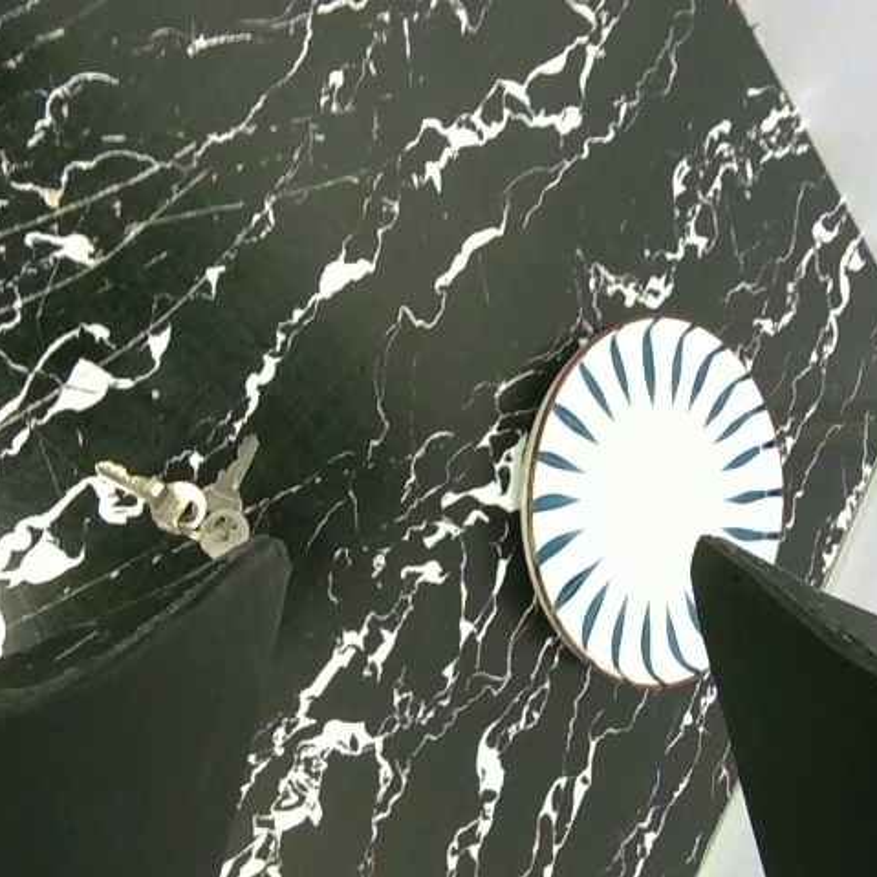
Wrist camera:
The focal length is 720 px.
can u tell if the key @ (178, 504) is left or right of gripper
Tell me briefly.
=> left
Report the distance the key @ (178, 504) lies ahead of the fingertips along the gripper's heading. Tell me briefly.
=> 0.074 meters more.
